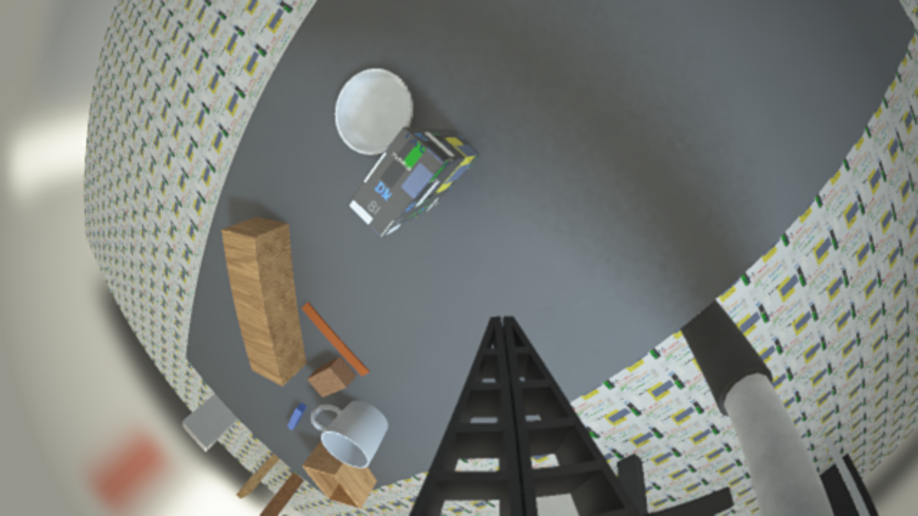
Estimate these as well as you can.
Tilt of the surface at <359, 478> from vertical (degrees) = 0°
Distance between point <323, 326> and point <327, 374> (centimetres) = 7.5 cm
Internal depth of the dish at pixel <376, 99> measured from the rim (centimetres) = 1.5 cm
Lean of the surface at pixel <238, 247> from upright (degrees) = 90°
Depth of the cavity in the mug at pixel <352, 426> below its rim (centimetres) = 7.5 cm
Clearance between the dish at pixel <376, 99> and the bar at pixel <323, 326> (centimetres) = 24.4 cm
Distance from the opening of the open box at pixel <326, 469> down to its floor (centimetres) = 7.8 cm
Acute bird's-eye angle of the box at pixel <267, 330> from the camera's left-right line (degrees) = 84°
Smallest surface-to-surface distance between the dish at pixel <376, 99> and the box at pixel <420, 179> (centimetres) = 3.3 cm
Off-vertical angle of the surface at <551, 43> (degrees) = 90°
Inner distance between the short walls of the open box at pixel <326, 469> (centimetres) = 11.7 cm
